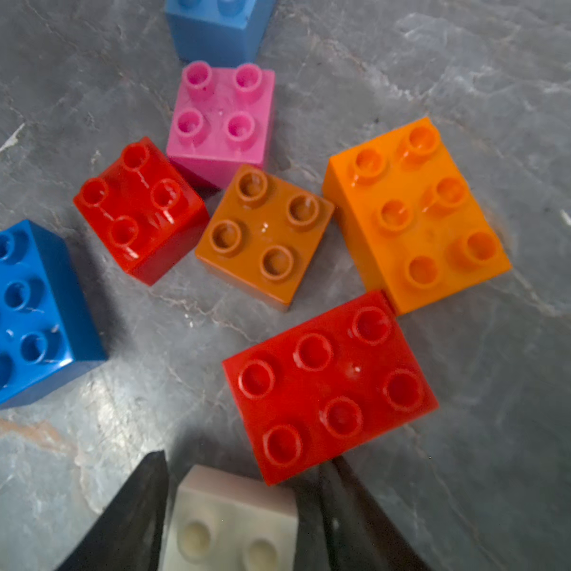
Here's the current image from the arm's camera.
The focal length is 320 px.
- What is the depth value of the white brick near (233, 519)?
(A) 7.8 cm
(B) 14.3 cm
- A
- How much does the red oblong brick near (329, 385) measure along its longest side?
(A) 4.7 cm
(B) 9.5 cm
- A
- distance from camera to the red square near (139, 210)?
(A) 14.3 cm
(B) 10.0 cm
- B
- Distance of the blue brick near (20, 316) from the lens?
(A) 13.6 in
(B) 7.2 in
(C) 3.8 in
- C
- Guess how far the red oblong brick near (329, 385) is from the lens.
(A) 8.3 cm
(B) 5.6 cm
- A
